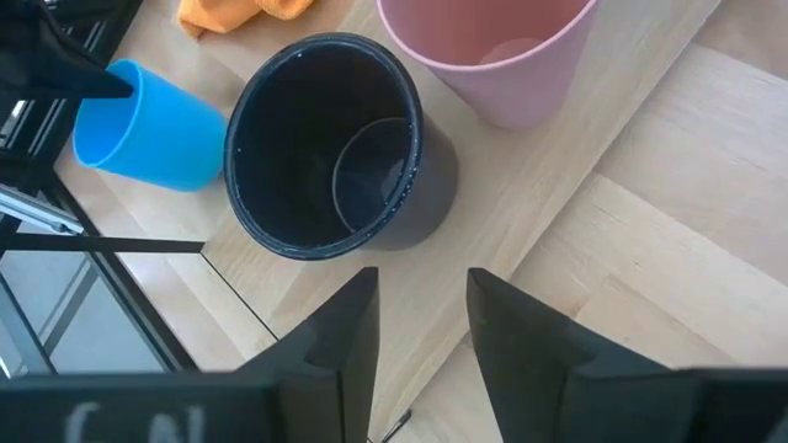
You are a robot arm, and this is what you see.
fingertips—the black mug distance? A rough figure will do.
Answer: about 0.17 meters
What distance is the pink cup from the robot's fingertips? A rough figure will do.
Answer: about 0.19 meters
